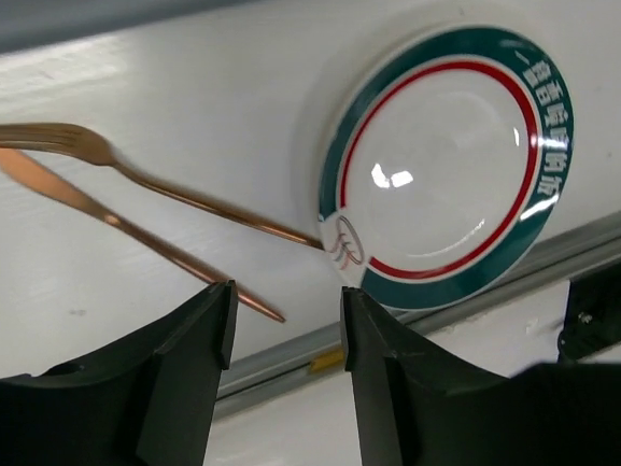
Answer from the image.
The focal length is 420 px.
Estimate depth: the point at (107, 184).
I'd estimate 239 millimetres.
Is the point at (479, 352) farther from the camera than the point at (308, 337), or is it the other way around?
I'd go with the point at (479, 352).
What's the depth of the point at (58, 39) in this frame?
Its depth is about 204 millimetres.
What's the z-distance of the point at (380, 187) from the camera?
The camera is 299 millimetres from the point at (380, 187).
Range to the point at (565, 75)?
I'd estimate 313 millimetres.
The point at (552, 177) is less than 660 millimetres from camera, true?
yes
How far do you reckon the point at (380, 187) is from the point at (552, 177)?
Approximately 138 millimetres.
